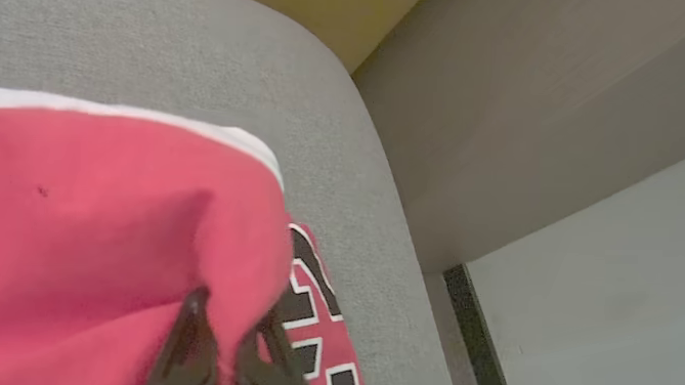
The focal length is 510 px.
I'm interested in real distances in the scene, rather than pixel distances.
the spot at pixel column 683, row 39 → the spot at pixel column 372, row 354 length: 31cm
the spot at pixel column 505, row 84 → the spot at pixel column 664, row 73 length: 11cm
the spot at pixel column 147, row 83 → the spot at pixel column 497, row 124 length: 34cm
the spot at pixel column 683, row 39 depth value: 41cm
the spot at pixel column 497, row 124 depth value: 51cm
distance camera to the spot at pixel column 505, row 84: 50cm
